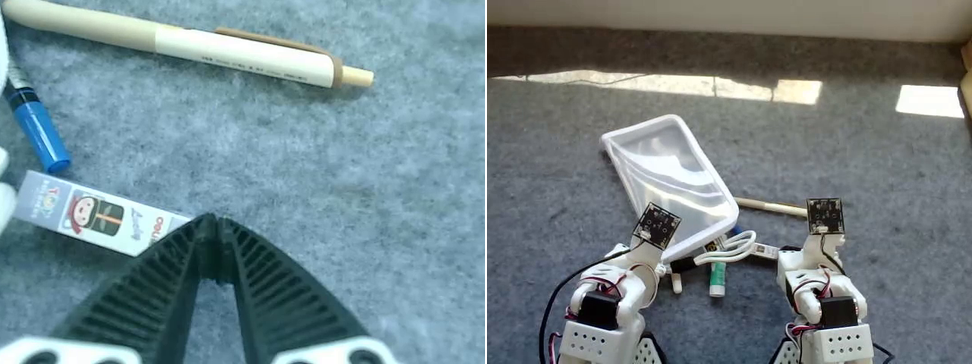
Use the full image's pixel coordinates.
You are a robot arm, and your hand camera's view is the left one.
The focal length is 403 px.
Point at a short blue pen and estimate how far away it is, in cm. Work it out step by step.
Position in the image: (36, 127)
Edges: (18, 123), (45, 108)
Span in the image = √((45 − 18)² + (123 − 108)²) = 31 px
True span ≈ 1.1 cm
Depth = focal length × true span / span in the image = 403 × 1.1 / 31 = 14.3 cm
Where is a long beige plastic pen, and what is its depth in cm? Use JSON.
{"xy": [189, 46], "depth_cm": 14.4}
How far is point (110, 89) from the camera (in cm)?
15.2
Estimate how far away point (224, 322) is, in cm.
13.3
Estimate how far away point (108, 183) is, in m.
0.145
